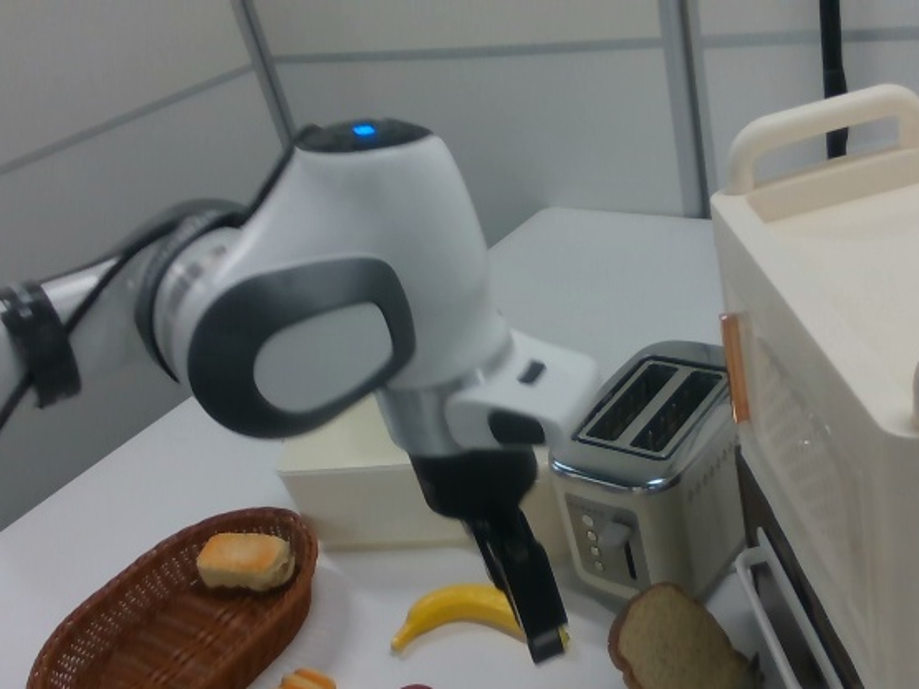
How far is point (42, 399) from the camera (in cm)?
54.3
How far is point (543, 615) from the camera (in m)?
0.610
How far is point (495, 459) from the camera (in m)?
0.585
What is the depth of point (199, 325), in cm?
47.2
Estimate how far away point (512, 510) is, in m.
0.605
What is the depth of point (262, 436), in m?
0.504
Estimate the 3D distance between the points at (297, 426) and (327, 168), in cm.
12.7
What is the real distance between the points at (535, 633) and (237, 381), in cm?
24.5
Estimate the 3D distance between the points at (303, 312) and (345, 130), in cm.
11.1
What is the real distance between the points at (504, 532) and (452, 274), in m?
0.174
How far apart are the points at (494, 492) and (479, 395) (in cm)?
7.6
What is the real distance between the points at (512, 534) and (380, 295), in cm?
19.0
